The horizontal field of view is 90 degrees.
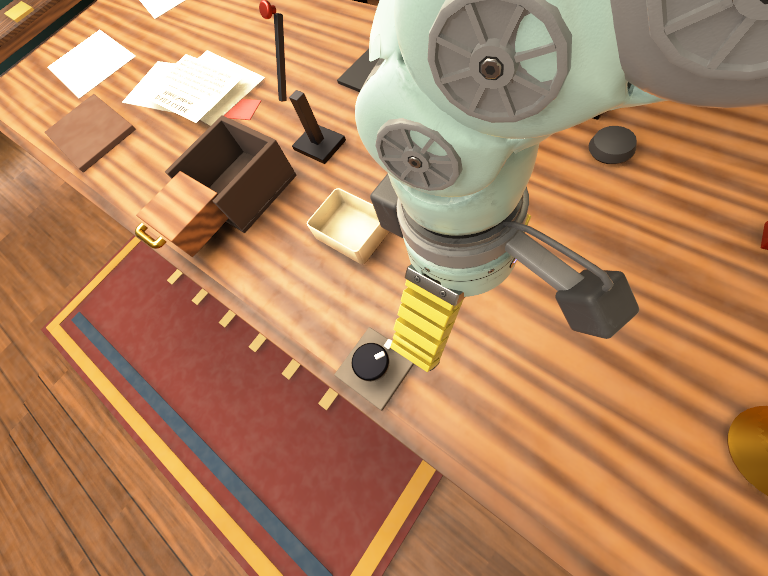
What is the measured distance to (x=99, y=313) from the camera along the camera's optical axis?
2.111m

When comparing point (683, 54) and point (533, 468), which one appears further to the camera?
point (533, 468)

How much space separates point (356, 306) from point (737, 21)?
63.9 cm

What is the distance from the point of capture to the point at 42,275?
236.1 cm

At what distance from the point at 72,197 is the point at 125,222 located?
234.5cm

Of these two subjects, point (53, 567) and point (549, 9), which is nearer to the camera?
point (549, 9)

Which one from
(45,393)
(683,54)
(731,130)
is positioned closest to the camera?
(683,54)

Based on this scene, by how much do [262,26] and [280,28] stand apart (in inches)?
24.22

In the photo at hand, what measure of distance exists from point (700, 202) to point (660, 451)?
41.7 centimetres

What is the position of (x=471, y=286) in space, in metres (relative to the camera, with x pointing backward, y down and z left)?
(-0.222, -0.001, -0.051)

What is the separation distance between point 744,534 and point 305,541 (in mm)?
1385

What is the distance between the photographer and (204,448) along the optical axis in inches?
65.15

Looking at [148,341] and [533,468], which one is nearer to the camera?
[533,468]

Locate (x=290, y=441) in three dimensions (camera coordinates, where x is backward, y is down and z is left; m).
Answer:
(-1.605, 0.643, 0.392)

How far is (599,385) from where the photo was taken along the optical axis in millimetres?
555

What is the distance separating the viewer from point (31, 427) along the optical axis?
6.285 ft

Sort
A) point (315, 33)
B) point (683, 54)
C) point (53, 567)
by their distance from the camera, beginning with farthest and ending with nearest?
point (53, 567) → point (315, 33) → point (683, 54)

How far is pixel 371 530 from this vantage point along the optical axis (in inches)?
55.45

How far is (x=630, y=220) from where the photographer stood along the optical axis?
0.652 m

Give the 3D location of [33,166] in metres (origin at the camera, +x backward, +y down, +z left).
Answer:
(-2.877, -0.913, 2.634)

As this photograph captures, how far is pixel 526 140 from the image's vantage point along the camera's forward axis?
0.386ft

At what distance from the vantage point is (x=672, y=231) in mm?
629

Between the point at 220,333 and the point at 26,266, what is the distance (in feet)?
5.209
